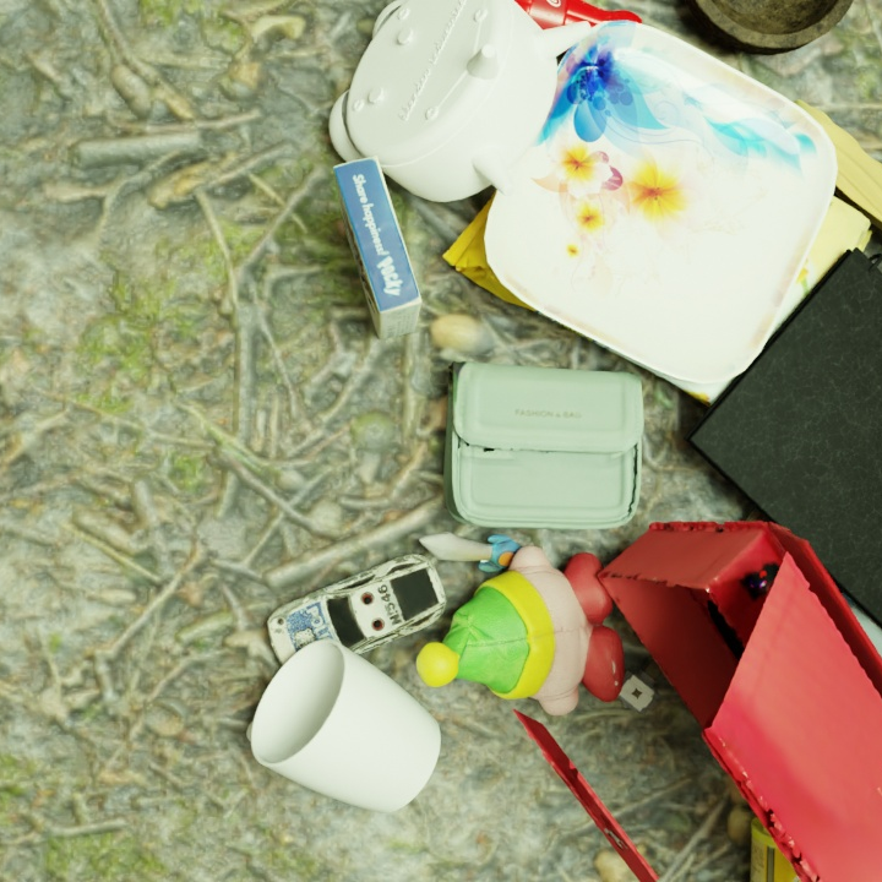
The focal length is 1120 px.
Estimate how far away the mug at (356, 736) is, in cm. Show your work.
Endpoints: (267, 685), (432, 774)
Physical size ≈ 11.5 cm
Size in the image = √((432 - 267)² + (774 - 685)²) = 187 px
Depth = focal length · physical size / size in the image = 1120 · 11.5 / 187 = 68.9 cm
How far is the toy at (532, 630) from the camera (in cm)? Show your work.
Endpoints: (416, 657), (624, 657)
Physical size ≈ 12.9 cm
Size in the image = 624 - 416 = 208 px
Depth = focal length · physical size / size in the image = 1120 · 12.9 / 208 = 69.5 cm
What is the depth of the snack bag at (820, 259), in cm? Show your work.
Endpoints: (441, 256), (865, 248)
Physical size ≈ 27.4 cm
Size in the image = √((865 - 441)² + (256 - 248)²) = 424 px
Depth = focal length · physical size / size in the image = 1120 · 27.4 / 424 = 72.4 cm
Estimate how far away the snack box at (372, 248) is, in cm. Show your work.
Endpoints: (356, 159), (405, 335)
Physical size ≈ 10.7 cm
Size in the image = √((405 - 356)² + (335 - 159)²) = 183 px
Depth = focal length · physical size / size in the image = 1120 · 10.7 / 183 = 65.5 cm
